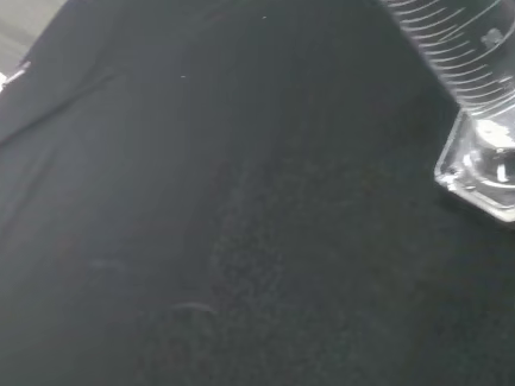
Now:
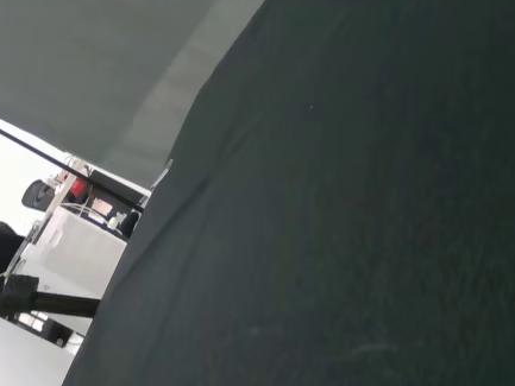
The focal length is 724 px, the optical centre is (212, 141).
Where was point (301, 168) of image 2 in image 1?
[165, 131]
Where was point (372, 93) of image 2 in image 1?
[239, 90]
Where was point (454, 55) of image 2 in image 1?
[309, 89]
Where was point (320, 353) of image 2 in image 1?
[155, 298]
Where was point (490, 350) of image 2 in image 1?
[280, 331]
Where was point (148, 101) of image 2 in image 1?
out of view
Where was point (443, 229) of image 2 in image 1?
[268, 232]
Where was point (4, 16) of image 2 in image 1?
out of view
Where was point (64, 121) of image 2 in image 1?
out of view
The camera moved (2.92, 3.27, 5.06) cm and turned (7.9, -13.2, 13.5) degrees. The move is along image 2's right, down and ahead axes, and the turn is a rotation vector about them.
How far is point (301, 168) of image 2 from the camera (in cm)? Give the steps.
Same point in image 1: (165, 131)
Lens distortion: small
Without the rotation = (165, 131) rotated by (-7.9, 13.2, -13.5) degrees = (343, 223)
Parallax in y = 223 - 168 = 55 px
Pixels from centre = 223 - 141 = 82 px
Depth = (focal length × move down - pixels from centre × move ahead) / parallax = (724 × 3.27 - 82 × 5.06) / 55 = (2367.48 - 414.92) / 55 = 1952.56 / 55 = 35.5 cm
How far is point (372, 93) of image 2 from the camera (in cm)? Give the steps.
Same point in image 1: (239, 90)
Lens distortion: small
Without the rotation = (239, 90) rotated by (-7.9, 13.2, -13.5) degrees = (408, 164)
Parallax in y = 164 - 93 = 71 px
Pixels from centre = 164 - 141 = 23 px
Depth = (focal length × move down - pixels from centre × move ahead) / parallax = (724 × 3.27 - 23 × 5.06) / 71 = (2367.48 - 116.38) / 71 = 2251.1 / 71 = 31.7 cm
